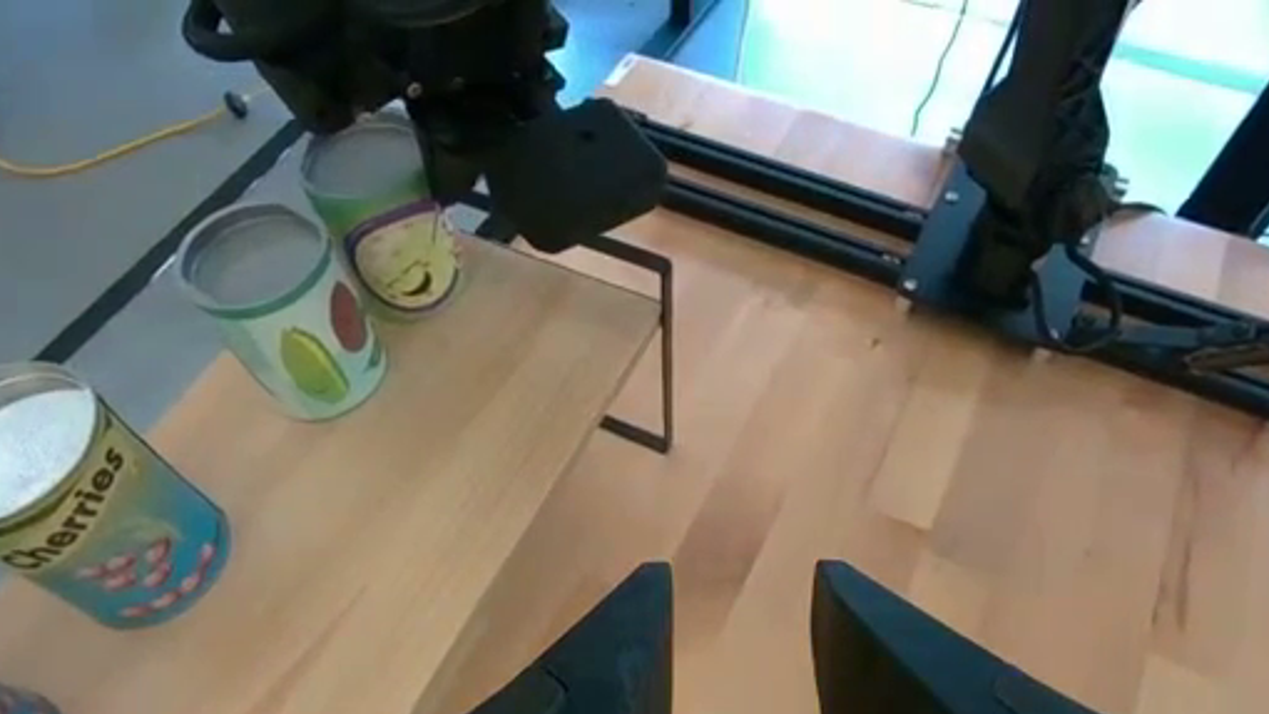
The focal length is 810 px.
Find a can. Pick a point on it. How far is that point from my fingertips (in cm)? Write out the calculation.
Where the fingertips would meet: at (736, 597), depth ≈ 11.0 cm
Can: at (21, 471), depth ≈ 27.5 cm
Forward = object depth − fingertip depth = 27.5 − 11.0 = 16.5 cm
Right of the fingertips ≈ -23.1 cm
Down from the fingertips ≈ -1.4 cm
Total distance = √(forward² + right² + down²) = √(16.5² + (-23.1)² + (-1.4)²) = 28.4 cm
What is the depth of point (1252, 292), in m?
0.62
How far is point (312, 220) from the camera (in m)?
0.35
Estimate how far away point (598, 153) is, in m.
0.29
